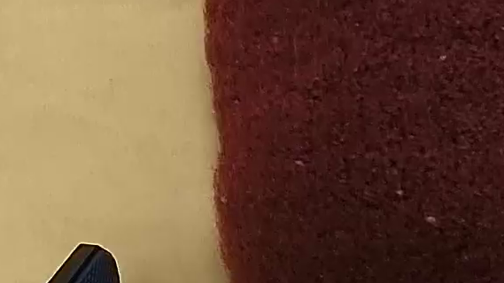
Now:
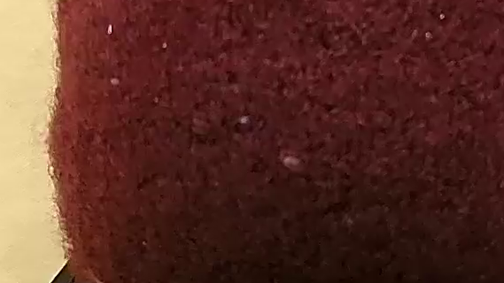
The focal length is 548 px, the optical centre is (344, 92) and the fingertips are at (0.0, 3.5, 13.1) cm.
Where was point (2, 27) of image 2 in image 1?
[125, 88]
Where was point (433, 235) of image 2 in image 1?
out of view
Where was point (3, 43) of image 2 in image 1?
[128, 103]
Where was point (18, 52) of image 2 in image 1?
[143, 111]
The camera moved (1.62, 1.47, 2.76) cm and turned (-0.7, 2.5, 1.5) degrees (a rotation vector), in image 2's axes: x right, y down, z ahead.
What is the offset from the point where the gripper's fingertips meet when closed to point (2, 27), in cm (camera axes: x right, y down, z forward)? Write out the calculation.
Same point in image 1: (125, 88)
Lens distortion: too large to triangulate
Depth by eye ≈ 11.4 cm
Right of the camera ≈ -8.3 cm
Down from the camera ≈ -1.6 cm
Offset = (right, down, depth) − fingertips = (-8.3, -1.6, 11.4) − (0.0, 3.5, 13.1) = (-8.3, -5.1, -1.7) cm
Between the fingers? no
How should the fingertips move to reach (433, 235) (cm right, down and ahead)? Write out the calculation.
Same point in image 1: out of view, so can't triangulate
Depth by eye ≈ 6.8 cm
Right of the camera = (x − centre x) × depth / focal length = (433 − 344) × 6.8 / 548 = 1.1 cm
Down from the camera = (y − centre y) × depth / focal length = (235 − 92) × 6.8 / 548 = 1.8 cm
Offset = (right, down, depth) − fingertips = (1.1, 1.8, 6.8) − (0.0, 3.5, 13.1) = (1.1, -1.7, -6.3) cm
Between the fingers? no
